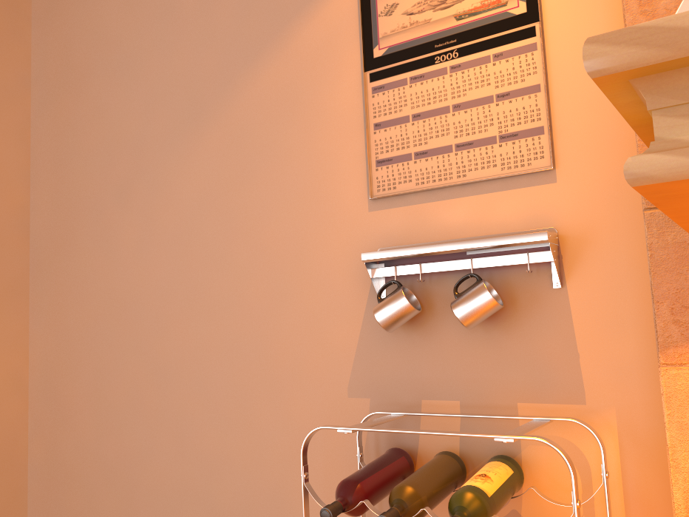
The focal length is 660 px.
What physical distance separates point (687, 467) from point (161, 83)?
5.36 feet

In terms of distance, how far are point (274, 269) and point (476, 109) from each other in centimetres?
63

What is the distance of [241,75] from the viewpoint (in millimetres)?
1744

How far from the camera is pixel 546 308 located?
1264mm

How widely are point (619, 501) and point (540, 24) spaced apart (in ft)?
2.99

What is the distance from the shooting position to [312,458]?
155 centimetres

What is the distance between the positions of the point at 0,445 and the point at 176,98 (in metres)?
1.24

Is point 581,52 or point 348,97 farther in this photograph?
point 348,97

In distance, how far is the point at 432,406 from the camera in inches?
54.5

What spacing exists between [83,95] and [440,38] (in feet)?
4.17

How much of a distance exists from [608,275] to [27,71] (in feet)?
6.72

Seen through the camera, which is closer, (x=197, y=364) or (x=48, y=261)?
(x=197, y=364)

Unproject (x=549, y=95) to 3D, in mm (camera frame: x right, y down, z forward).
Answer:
(404, -322, 1284)

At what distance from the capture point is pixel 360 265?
1.50 metres

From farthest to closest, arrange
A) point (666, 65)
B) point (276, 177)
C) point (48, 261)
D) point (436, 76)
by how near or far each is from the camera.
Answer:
1. point (48, 261)
2. point (276, 177)
3. point (436, 76)
4. point (666, 65)

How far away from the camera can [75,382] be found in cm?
206

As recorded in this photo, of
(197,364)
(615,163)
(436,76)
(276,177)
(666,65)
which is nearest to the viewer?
(666,65)

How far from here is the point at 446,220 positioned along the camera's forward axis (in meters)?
1.39

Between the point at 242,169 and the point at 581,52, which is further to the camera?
the point at 242,169

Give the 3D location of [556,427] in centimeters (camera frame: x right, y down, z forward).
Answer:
(40, 32, 124)

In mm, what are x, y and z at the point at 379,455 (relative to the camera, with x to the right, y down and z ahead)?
(77, 434, 1447)

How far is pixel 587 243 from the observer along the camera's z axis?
1229mm

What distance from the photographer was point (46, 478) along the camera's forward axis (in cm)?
211
